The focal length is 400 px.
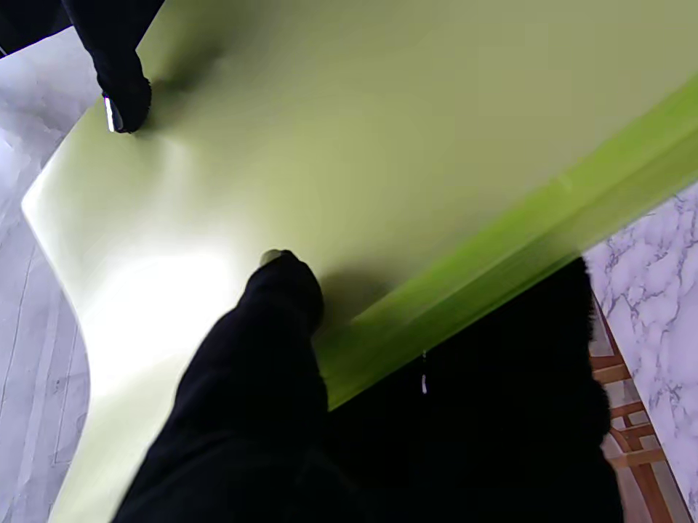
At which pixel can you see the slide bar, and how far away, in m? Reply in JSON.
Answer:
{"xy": [551, 225], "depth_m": 0.106}

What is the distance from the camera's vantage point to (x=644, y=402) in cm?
36.8

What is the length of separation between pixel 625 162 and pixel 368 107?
95mm

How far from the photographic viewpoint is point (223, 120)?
0.618ft

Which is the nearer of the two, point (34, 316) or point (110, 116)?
point (110, 116)

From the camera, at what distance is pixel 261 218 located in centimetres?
17.3

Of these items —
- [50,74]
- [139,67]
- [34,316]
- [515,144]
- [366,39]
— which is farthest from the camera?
[50,74]

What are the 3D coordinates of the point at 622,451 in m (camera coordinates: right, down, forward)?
(0.323, 0.224, 0.452)

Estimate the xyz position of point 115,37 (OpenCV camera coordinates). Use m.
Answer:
(-0.106, -0.102, 0.185)

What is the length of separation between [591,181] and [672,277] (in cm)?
28.7

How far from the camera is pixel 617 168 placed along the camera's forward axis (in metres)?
0.102

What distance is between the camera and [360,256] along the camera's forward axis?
14.4 centimetres

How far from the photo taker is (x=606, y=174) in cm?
10.3

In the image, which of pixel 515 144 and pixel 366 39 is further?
pixel 366 39

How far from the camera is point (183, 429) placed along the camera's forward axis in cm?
7.1

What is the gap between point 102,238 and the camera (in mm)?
202

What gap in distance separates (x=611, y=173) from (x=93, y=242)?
0.223 meters

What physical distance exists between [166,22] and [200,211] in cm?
10.5
